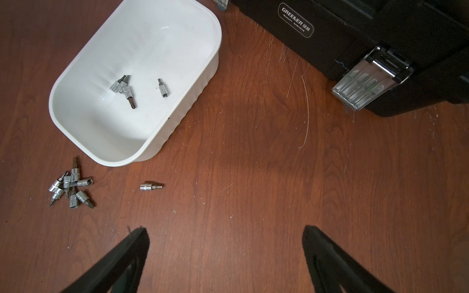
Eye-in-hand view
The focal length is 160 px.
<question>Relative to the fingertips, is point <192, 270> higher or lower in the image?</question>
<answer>lower</answer>
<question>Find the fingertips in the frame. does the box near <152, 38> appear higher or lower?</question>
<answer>higher</answer>
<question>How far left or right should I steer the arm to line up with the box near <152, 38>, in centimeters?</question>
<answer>left 13.9</answer>
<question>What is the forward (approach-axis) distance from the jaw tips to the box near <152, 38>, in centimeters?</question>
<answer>28.2</answer>
